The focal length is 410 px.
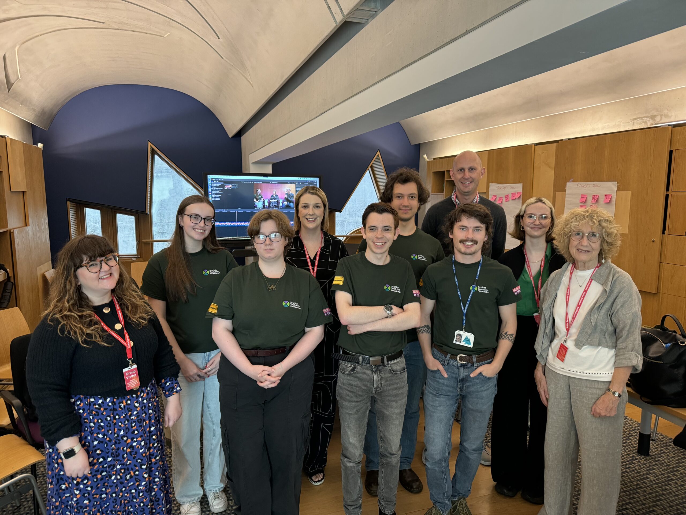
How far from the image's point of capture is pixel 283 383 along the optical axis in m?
1.85

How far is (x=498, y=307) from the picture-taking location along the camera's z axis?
202 cm

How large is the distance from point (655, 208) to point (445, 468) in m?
3.61

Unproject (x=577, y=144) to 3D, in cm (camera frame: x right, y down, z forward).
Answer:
(269, -130, 469)

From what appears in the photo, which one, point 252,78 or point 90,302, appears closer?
point 90,302

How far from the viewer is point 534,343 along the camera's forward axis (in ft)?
7.22

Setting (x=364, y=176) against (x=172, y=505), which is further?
(x=364, y=176)

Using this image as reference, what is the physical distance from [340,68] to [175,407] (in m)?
2.62

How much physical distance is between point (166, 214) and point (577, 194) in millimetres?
6280

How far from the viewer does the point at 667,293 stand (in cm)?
404

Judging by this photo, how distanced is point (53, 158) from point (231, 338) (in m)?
6.13

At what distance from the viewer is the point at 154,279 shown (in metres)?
2.07

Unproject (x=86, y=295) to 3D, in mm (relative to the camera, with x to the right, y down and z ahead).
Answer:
(-1015, 151, 1616)

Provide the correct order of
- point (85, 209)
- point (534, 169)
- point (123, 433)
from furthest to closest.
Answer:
point (85, 209) > point (534, 169) > point (123, 433)

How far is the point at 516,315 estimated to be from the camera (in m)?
2.26

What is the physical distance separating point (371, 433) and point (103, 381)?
4.73 ft

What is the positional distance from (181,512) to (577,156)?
16.5 feet

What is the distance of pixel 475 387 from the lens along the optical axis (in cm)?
197

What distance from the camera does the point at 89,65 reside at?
5188 millimetres

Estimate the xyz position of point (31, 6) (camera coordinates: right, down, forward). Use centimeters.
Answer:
(-255, -205, 334)

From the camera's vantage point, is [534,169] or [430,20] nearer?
[430,20]

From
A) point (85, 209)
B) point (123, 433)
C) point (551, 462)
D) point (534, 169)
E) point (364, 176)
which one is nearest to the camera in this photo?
point (123, 433)

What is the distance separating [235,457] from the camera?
72.9 inches
